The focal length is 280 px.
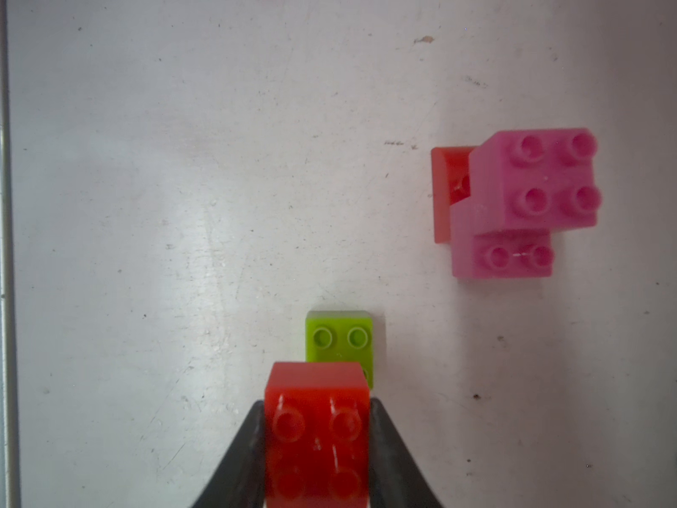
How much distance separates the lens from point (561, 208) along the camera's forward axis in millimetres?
102

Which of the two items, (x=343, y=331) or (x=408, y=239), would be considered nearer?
(x=343, y=331)

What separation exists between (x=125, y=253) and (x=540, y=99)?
0.785ft

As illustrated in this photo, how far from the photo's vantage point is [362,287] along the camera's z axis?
153 mm

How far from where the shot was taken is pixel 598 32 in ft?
0.539

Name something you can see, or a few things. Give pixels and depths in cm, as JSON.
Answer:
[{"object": "red brick", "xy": [317, 443], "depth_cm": 8.5}]

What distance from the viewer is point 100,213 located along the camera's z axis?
14.8 centimetres

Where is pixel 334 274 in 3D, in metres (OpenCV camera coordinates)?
(-0.003, 0.010, 0.153)

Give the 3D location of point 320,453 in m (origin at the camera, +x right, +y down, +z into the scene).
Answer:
(-0.005, 0.055, 0.084)

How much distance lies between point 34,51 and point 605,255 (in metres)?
0.331

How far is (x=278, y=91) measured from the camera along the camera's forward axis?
0.155 metres

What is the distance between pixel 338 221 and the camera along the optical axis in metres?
0.154

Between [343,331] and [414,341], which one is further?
[414,341]

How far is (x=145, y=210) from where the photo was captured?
0.490 feet

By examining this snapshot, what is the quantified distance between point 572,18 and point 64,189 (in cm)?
29.3

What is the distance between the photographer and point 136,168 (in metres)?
0.150

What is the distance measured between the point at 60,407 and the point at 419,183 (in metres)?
0.224
